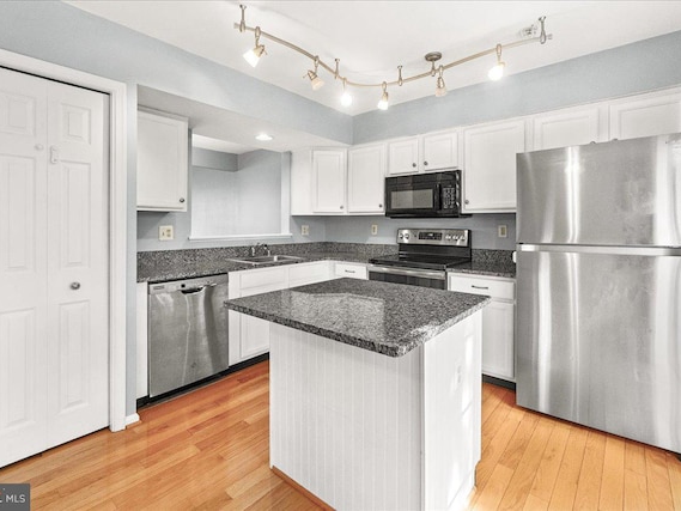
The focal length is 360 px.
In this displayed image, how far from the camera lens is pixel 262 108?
3006 mm

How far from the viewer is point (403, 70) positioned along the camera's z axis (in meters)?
2.86

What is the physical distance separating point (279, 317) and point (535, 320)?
1.85 metres

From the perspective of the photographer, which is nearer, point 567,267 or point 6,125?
point 6,125

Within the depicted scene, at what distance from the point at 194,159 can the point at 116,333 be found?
3.90m

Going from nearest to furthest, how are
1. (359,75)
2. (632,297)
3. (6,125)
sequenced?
(6,125) < (632,297) < (359,75)

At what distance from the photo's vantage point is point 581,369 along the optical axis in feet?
7.40

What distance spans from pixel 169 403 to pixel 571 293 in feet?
9.09

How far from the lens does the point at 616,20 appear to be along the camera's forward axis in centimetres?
224

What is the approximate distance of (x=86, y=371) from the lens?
6.85 ft

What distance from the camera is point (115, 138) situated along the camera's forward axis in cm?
213

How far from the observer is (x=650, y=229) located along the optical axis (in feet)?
6.61

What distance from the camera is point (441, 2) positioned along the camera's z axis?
6.64 feet

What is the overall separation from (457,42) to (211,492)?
297 cm

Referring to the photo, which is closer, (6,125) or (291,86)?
(6,125)

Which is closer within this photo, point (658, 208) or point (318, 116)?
point (658, 208)

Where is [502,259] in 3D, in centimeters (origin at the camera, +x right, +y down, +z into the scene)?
(144, 3, 331)

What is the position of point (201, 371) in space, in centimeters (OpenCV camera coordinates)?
(-108, 90, 279)

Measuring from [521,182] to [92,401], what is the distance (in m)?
3.00

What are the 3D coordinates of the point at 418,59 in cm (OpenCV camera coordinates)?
(56, -143, 268)

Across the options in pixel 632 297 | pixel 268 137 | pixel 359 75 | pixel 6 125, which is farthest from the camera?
pixel 268 137

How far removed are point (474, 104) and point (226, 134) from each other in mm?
2289

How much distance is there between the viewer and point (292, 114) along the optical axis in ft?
10.8
